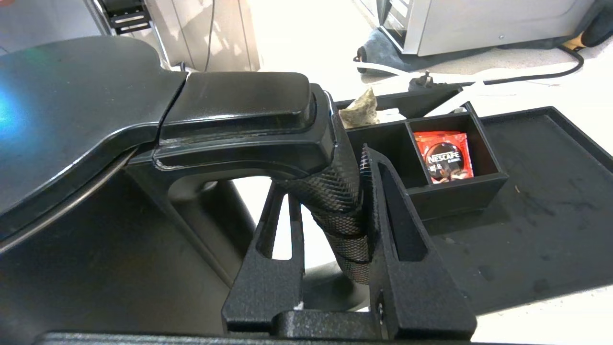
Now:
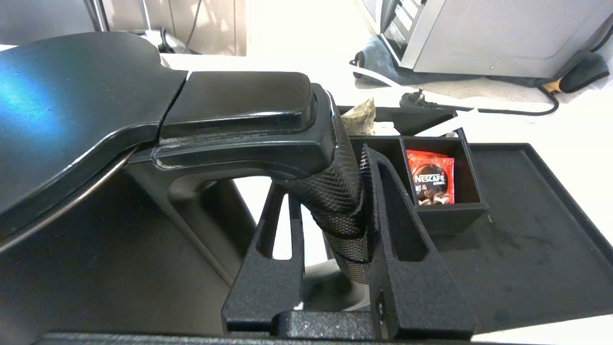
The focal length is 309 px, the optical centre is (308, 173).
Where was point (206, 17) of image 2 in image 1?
[219, 44]
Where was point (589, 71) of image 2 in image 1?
[611, 18]
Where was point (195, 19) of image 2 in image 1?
[208, 47]
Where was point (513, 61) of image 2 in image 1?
[523, 26]
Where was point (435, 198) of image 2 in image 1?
[452, 176]
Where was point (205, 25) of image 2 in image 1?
[219, 52]
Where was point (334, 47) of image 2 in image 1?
[338, 48]
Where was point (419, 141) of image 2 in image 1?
[426, 121]
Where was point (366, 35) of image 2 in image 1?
[367, 30]
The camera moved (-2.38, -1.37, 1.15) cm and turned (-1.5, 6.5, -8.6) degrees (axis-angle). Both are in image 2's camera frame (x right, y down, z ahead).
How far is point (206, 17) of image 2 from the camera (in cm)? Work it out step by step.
In image 1: (219, 44)
Lens distortion: small
Without the rotation = (219, 44) rotated by (1.5, -6.5, 8.6) degrees = (201, 14)
Shift in x = 201 - 206 = -5 px, too small to triangulate
Estimated depth ≈ 146.8 cm
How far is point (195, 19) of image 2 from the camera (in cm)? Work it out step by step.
In image 1: (208, 47)
Lens distortion: small
Without the rotation = (208, 47) rotated by (1.5, -6.5, 8.6) degrees = (188, 15)
Shift in x = 188 - 195 = -7 px, too small to triangulate
Estimated depth ≈ 145.8 cm
